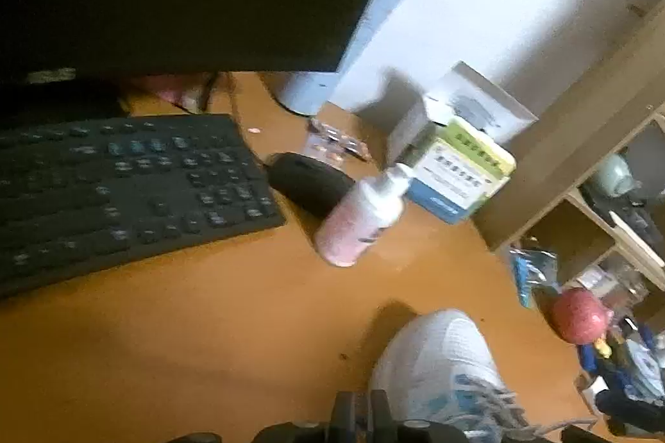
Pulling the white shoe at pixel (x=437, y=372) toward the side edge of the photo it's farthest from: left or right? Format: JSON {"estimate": "left"}
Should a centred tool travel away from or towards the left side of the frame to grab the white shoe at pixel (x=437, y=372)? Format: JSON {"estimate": "away from"}
